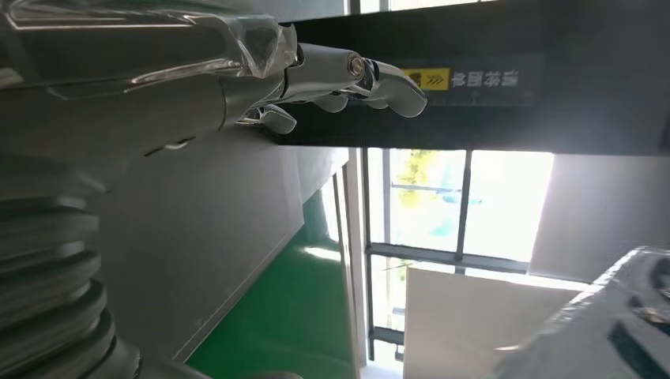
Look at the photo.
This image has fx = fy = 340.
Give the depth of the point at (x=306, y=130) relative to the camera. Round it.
Looks like 43 cm.

